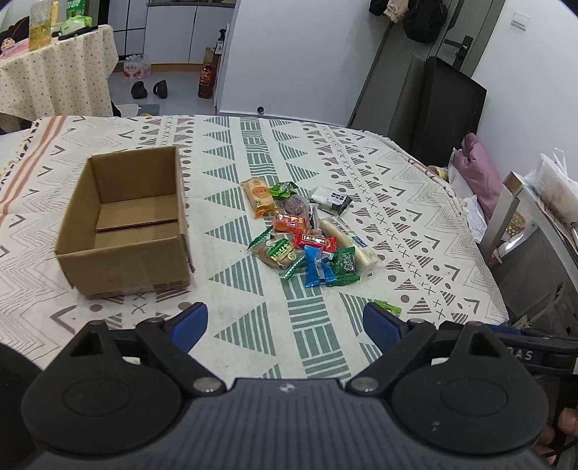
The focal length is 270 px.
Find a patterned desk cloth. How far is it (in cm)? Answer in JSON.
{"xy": [270, 327], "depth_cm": 32.7}
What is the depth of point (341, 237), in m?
0.430
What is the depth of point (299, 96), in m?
1.567
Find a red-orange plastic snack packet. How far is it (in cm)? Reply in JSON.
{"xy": [302, 239], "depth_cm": 41.8}
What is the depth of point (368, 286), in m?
0.404
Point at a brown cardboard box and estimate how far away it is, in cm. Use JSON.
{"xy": [113, 227], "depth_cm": 35.0}
